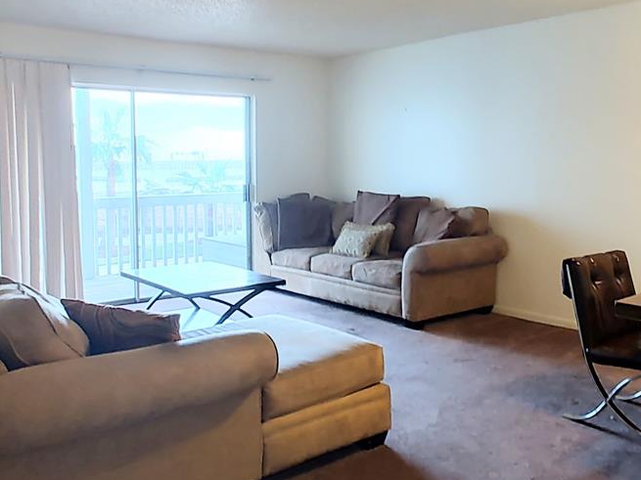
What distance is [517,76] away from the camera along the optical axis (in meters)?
5.06

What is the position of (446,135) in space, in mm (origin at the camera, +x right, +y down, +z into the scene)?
(1134, -940, 5725)

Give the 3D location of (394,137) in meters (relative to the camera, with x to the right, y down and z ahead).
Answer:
(0.73, -1.01, 6.28)

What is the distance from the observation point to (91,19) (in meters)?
5.01

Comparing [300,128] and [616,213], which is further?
[300,128]

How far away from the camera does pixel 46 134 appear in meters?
5.41

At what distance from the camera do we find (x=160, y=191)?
6.26 m

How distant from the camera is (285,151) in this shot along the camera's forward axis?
6.86m

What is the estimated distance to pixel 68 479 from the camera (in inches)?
86.3

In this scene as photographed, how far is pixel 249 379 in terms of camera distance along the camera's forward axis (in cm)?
243

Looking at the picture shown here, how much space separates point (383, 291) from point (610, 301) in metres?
2.33

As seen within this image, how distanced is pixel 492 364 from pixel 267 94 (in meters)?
3.81

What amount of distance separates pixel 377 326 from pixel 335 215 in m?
1.75

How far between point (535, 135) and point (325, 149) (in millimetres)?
2755

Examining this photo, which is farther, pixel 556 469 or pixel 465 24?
pixel 465 24

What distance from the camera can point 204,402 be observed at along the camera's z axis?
2.35 metres

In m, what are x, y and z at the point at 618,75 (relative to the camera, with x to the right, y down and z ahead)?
(2.11, -1.16, 4.39)

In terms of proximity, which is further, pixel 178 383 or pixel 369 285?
pixel 369 285

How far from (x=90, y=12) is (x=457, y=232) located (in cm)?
323

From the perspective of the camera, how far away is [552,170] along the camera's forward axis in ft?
16.1

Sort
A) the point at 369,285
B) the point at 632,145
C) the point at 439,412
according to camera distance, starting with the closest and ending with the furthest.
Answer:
the point at 439,412, the point at 632,145, the point at 369,285

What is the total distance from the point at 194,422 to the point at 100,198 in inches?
159

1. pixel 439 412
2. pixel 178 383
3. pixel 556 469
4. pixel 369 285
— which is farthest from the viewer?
pixel 369 285
